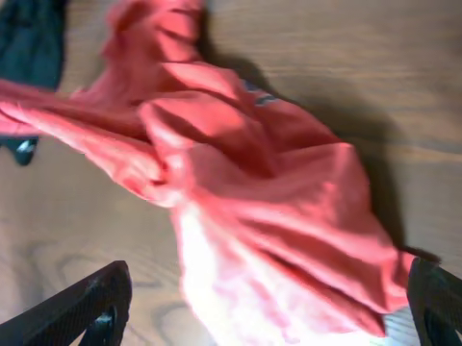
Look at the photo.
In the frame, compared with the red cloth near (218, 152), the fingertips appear lower.
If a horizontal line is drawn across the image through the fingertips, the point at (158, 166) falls above it.
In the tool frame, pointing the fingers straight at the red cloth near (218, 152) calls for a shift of 4.2 centimeters to the left and 2.5 centimeters down.
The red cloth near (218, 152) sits 18.4 centimeters from the gripper's fingertips.
